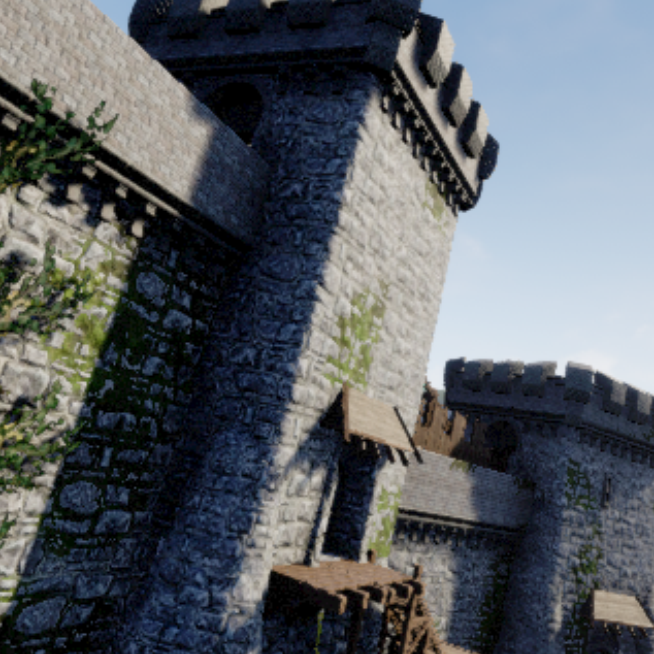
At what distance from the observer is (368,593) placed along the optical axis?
17947 millimetres

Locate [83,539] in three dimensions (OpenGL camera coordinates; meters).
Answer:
(-5.56, -4.73, -16.15)

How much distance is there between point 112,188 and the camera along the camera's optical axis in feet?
48.2

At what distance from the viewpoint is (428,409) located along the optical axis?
108ft

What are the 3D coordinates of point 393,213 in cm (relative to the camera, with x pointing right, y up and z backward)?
(218, 382, -2134)

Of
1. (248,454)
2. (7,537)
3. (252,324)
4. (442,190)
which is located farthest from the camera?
(442,190)

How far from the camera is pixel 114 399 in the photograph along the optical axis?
16197 millimetres

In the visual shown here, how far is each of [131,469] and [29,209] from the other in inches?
277

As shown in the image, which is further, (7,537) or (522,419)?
(522,419)

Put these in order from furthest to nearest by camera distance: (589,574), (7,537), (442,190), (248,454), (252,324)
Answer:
(589,574)
(442,190)
(252,324)
(248,454)
(7,537)

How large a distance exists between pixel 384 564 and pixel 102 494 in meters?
12.0

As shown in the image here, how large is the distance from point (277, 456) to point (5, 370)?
22.4 feet

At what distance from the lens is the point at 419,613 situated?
23.8 m

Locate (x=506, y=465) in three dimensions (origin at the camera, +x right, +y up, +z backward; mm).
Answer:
(11328, -8386, -42669)

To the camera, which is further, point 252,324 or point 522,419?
point 522,419

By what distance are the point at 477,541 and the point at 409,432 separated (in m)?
12.8

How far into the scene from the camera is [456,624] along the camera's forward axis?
34.1 m

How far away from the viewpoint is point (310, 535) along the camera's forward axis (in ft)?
63.7

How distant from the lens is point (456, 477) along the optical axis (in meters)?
32.5

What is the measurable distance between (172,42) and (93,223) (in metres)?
11.1

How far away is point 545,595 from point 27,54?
114 feet

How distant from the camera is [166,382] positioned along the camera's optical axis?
1765 cm
